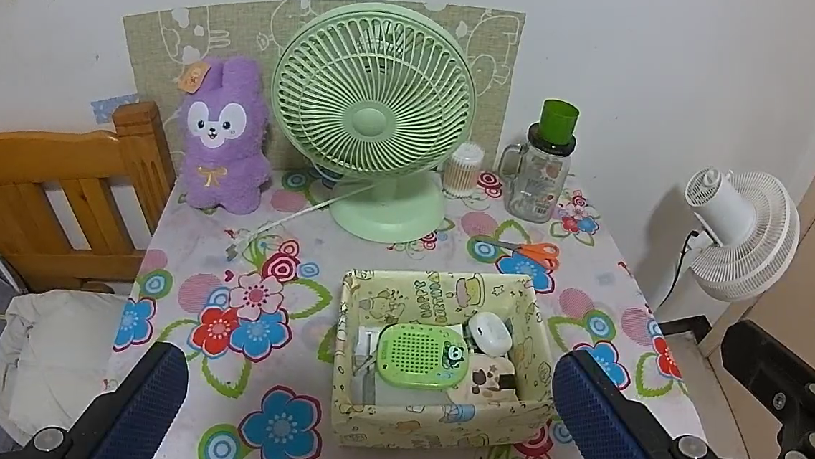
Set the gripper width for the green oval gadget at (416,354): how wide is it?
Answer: Roughly 9.2 cm
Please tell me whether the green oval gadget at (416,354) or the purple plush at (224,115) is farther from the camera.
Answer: The purple plush
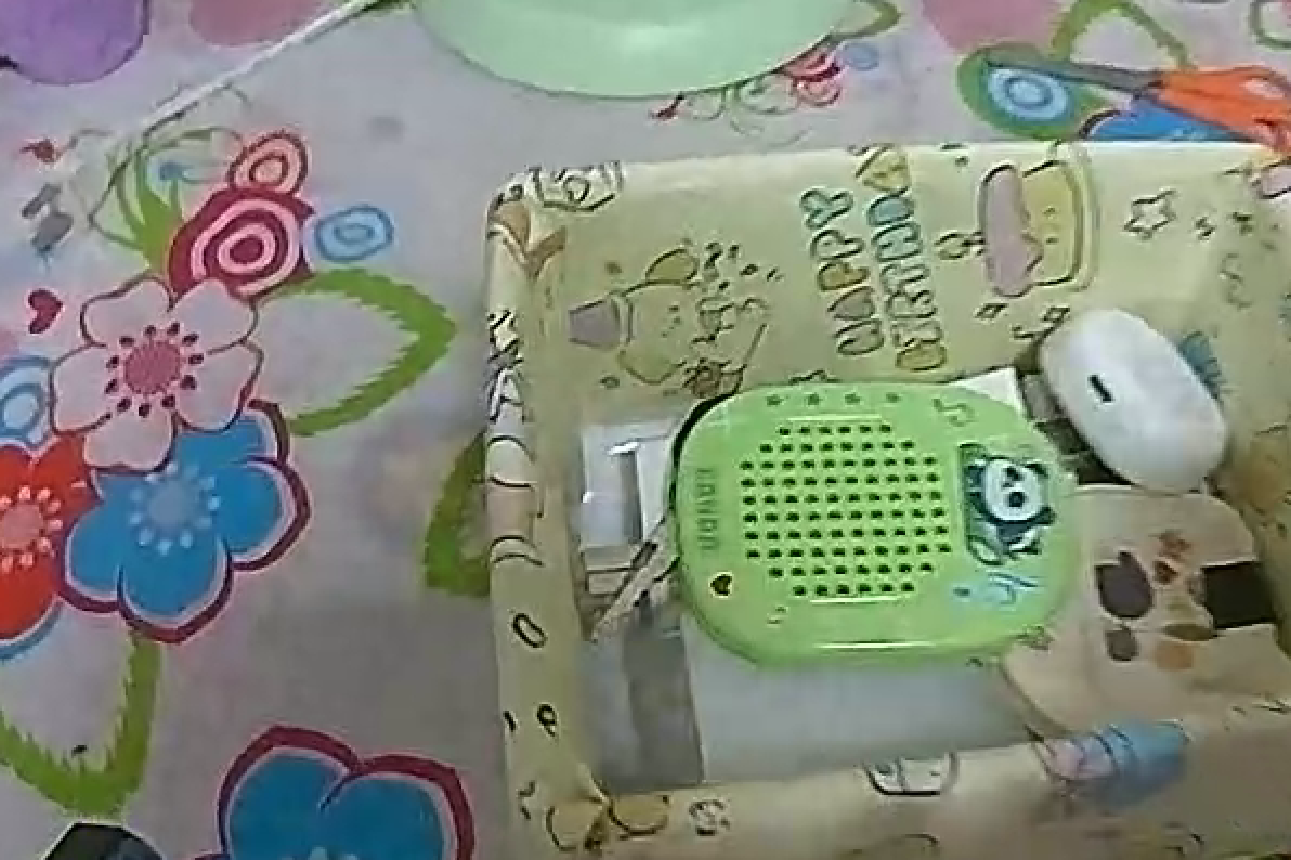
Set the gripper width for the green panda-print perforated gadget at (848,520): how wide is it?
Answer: Roughly 9.1 cm
